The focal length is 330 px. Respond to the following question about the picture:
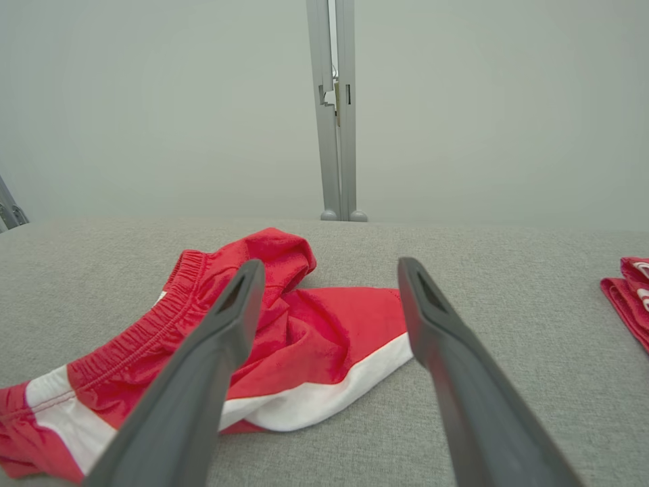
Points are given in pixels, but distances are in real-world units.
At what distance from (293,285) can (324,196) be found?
485 mm

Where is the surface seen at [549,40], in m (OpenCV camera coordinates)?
(0.359, -0.322, 0.521)

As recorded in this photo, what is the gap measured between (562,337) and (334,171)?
1.772ft

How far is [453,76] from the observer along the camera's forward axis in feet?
1.893

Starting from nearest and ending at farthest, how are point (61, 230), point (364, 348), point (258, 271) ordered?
1. point (258, 271)
2. point (364, 348)
3. point (61, 230)

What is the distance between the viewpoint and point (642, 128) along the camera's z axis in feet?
1.817

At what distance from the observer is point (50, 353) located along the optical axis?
0.893ft

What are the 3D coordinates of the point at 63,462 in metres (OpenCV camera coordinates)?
(-0.147, 0.124, 0.178)

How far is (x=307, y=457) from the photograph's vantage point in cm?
19.5

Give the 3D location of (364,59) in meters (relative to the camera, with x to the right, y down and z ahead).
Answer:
(0.072, -0.330, 0.594)

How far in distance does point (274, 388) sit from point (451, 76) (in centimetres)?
58.9

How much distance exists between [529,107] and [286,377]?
0.618 m

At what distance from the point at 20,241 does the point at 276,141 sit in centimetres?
47.2

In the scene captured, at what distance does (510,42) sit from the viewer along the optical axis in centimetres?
53.5

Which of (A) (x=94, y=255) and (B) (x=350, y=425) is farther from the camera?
(A) (x=94, y=255)

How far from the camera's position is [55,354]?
0.887ft

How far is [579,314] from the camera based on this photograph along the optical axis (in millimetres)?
276

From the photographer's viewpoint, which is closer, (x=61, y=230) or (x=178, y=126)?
(x=61, y=230)

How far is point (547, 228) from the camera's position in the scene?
1.355 ft

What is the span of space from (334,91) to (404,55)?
0.137m

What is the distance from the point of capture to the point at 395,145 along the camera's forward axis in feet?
2.172

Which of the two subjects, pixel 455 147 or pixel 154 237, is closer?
pixel 154 237

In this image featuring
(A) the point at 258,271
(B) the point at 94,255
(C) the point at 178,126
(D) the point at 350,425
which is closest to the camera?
(A) the point at 258,271
